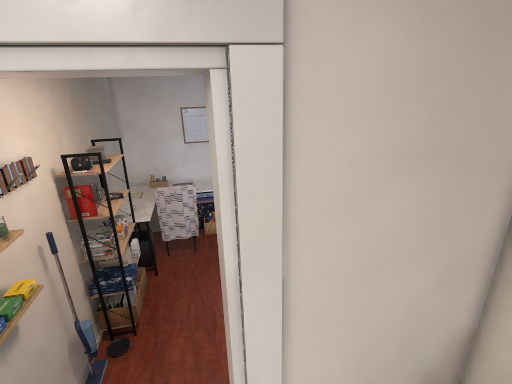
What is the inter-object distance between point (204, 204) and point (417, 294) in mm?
3923

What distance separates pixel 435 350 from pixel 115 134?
153.86 inches

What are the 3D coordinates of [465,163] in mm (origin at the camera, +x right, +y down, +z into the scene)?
(286, -39, 386)

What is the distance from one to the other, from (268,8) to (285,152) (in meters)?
0.141

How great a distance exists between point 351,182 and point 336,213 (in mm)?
44

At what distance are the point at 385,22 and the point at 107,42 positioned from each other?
0.276m

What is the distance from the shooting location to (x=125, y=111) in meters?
3.690

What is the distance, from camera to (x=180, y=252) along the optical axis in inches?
147.75

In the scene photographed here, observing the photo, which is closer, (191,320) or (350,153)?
(350,153)

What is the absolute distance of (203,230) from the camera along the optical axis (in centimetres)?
431.9

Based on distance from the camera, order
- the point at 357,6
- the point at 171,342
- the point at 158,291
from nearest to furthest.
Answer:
the point at 357,6, the point at 171,342, the point at 158,291

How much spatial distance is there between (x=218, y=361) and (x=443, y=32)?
98.40 inches

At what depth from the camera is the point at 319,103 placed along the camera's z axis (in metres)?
0.314

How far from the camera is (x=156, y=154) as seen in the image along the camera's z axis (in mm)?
3954

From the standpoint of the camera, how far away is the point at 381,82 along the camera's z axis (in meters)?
0.321

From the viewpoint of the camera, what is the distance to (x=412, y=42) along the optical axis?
31.4 cm

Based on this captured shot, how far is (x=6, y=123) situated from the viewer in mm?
1527

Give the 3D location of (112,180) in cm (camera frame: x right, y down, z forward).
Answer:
(-167.5, -13.4, 330.1)

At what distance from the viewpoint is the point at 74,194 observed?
1988mm

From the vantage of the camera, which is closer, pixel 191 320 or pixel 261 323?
pixel 261 323

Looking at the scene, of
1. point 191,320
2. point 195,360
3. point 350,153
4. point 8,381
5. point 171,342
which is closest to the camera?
point 350,153

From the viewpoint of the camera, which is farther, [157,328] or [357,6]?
[157,328]

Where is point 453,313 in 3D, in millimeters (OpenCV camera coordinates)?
(341, 210, 489)
